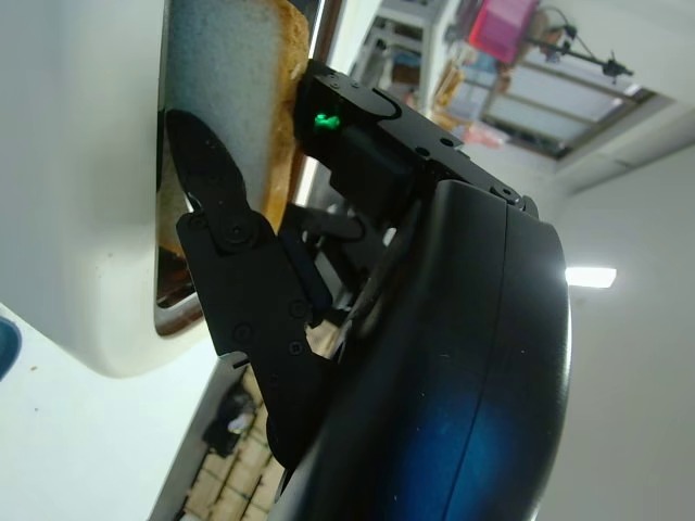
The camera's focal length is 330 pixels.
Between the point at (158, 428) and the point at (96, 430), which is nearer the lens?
point at (96, 430)
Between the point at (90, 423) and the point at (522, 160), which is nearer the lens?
point at (90, 423)
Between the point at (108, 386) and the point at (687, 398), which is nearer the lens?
point at (108, 386)
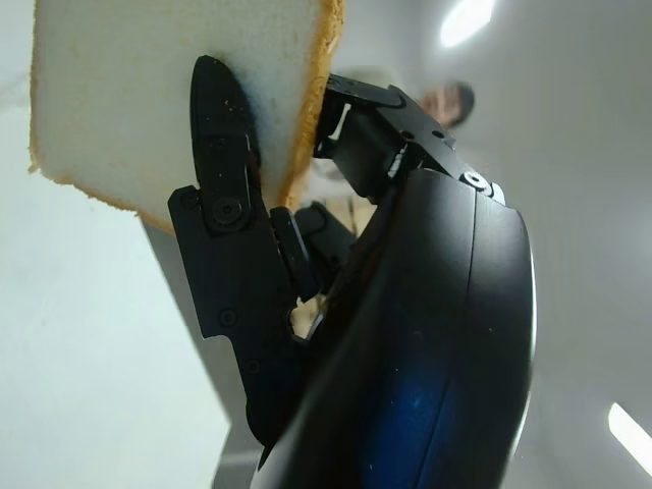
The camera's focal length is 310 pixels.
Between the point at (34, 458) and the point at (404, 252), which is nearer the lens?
point at (404, 252)
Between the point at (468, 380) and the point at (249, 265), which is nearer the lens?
point at (468, 380)
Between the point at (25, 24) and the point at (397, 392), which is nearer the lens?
point at (397, 392)
